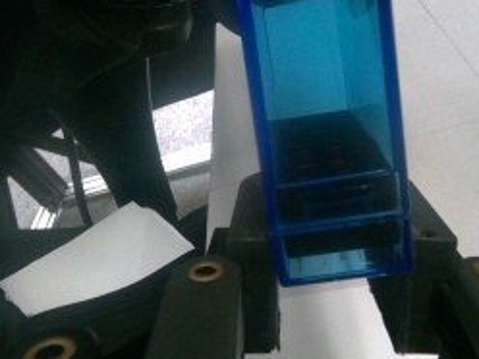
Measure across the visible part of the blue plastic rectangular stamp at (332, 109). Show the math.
True size ≈ 2.5 cm
Endpoints: (253, 118), (399, 102)
Size in the image = √((399 − 253)² + (118 − 102)²) = 147 px
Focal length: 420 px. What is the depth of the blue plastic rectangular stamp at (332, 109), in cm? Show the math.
Distance from the camera = focal length × true size ÷ size in the image = 420 × 2.5 ÷ 147 = 7.1 cm
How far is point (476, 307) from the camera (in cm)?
6.3
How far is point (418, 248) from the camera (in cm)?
7.4
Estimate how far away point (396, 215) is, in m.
0.074
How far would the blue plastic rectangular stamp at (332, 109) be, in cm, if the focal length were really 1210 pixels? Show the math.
Distance from the camera = focal length × true size ÷ size in the image = 1210 × 2.5 ÷ 147 = 20.6 cm
